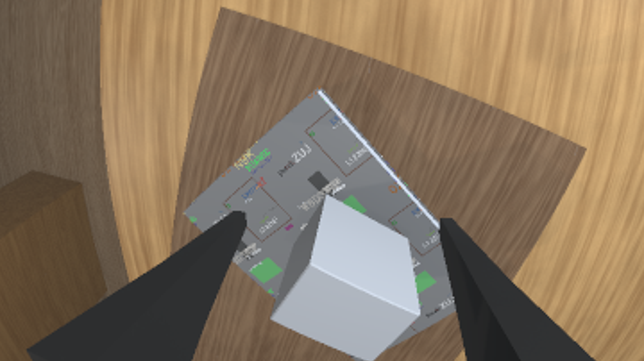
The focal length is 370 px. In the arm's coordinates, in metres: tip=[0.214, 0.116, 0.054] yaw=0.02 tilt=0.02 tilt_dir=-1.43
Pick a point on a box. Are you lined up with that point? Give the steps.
Box: pixel (347, 283)
Where the gripper would land: (352, 140)
Error right in the picture ≈ 0.001 m
Error up in the picture ≈ -0.045 m
Picture right, in the arm's axes = (cos(yaw), sin(yaw)) = (cos(0.02), sin(0.02)) = (1.000, 0.020)
Picture up, in the arm's axes = (-sin(yaw), cos(yaw)) = (-0.020, 1.000)
Move = error right × picture right + error up × picture up = 0.001 × (1.000, 0.020) + (-0.045) × (-0.020, 1.000) = (0.002, -0.045) m
New position = tip + move = (0.214, 0.116) + (0.002, -0.045) = (0.216, 0.071) m
Distance to move = √(0.002² + (-0.045)²) = 0.045 m
Lined up (within 0.02 m)? 0.045 ≥ 0.02, so no
